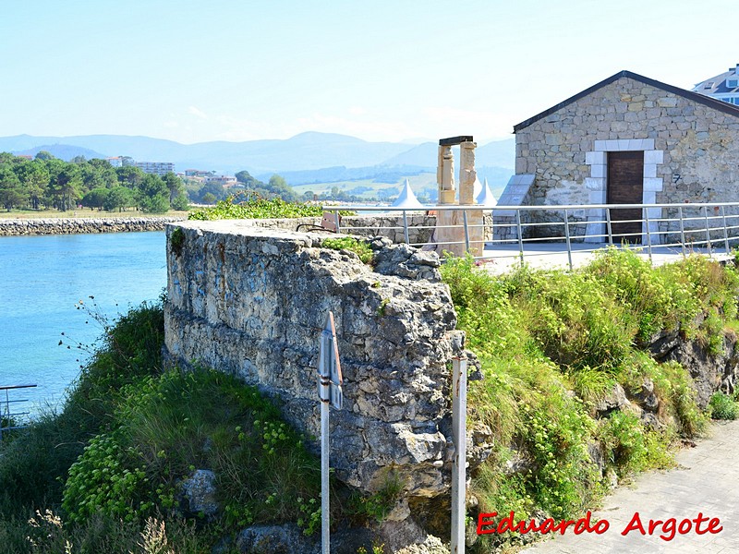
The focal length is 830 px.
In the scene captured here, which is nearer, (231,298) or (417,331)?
(417,331)

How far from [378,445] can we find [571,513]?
256 cm

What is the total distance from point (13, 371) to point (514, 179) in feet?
56.0

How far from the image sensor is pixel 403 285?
7.34 metres

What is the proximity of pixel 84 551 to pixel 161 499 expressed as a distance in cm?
75

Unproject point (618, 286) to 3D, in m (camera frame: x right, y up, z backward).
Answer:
(3.40, -0.13, -11.34)

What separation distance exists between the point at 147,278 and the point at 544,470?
42508 mm

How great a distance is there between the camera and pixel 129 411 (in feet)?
29.2

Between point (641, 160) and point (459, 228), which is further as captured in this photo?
point (641, 160)

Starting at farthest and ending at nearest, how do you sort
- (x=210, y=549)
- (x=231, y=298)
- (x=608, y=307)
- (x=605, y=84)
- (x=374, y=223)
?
(x=605, y=84) → (x=374, y=223) → (x=608, y=307) → (x=231, y=298) → (x=210, y=549)

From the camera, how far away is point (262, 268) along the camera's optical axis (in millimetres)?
8156

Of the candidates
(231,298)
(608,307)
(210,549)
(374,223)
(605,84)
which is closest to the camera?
(210,549)

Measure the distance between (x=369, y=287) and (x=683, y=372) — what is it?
6.20m

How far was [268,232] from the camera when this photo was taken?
28.1 ft

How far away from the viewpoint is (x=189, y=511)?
7414 millimetres

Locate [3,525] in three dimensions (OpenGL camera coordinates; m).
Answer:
(-3.68, -2.50, -8.34)

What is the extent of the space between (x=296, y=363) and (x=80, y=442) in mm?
3540

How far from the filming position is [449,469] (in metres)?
7.11

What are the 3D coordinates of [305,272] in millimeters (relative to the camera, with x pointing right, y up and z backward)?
(-585, 38, -7570)

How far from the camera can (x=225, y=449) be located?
7598mm

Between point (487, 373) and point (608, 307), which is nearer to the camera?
point (487, 373)

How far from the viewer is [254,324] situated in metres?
8.40

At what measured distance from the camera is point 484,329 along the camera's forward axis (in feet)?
29.3
